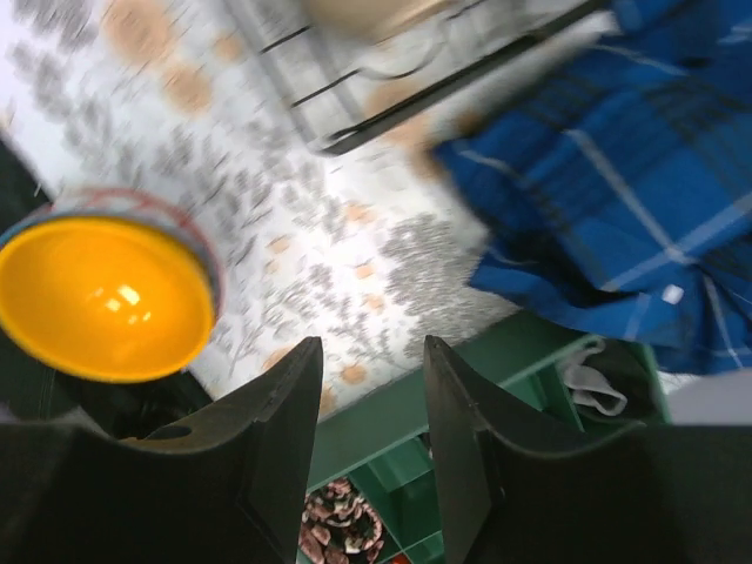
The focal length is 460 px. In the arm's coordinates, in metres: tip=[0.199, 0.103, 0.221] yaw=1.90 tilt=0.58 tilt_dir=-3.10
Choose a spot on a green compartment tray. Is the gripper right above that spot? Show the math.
Green compartment tray: at (408, 496)
Going straight down, the gripper lands at: (324, 224)
Gap right in the picture ≈ 0.069 m
Gap up in the picture ≈ -0.259 m
Picture right, in the arm's axes = (cos(yaw), sin(yaw)) = (cos(1.90), sin(1.90)) = (-0.323, 0.946)
Picture up, in the arm's axes = (-sin(yaw), cos(yaw)) = (-0.946, -0.323)
Move = gap right × picture right + gap up × picture up = 0.069 × (-0.323, 0.946) + (-0.259) × (-0.946, -0.323) = (0.223, 0.149) m
New position = tip + move = (0.199, 0.103) + (0.223, 0.149) = (0.422, 0.252) m
Length of the move = √(0.223² + 0.149²) = 0.268 m
Lined up (within 0.02 m)? 0.268 ≥ 0.02, so no
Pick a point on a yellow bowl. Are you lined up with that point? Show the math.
Yellow bowl: at (106, 299)
Going straight down, the gripper lands at: (324, 224)
Gap right in the picture ≈ -0.139 m
Gap up in the picture ≈ -0.031 m
Picture right, in the arm's axes = (cos(yaw), sin(yaw)) = (cos(1.90), sin(1.90)) = (-0.323, 0.946)
Picture up, in the arm's axes = (-sin(yaw), cos(yaw)) = (-0.946, -0.323)
Move = gap right × picture right + gap up × picture up = -0.139 × (-0.323, 0.946) + (-0.031) × (-0.946, -0.323) = (0.074, -0.121) m
New position = tip + move = (0.199, 0.103) + (0.074, -0.121) = (0.273, -0.018) m
Length of the move = √(0.074² + (-0.121)²) = 0.142 m
Lined up (within 0.02 m)? 0.142 ≥ 0.02, so no
